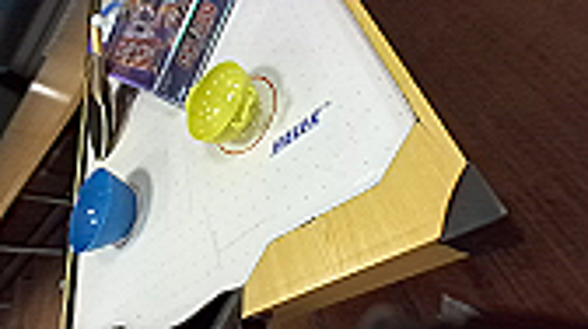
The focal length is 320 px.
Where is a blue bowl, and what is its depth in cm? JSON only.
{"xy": [92, 208], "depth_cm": 63.2}
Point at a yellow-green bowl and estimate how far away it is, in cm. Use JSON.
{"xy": [222, 99], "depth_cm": 46.6}
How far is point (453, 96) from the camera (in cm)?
103.5
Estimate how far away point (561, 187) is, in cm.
79.2
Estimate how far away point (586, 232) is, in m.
0.741
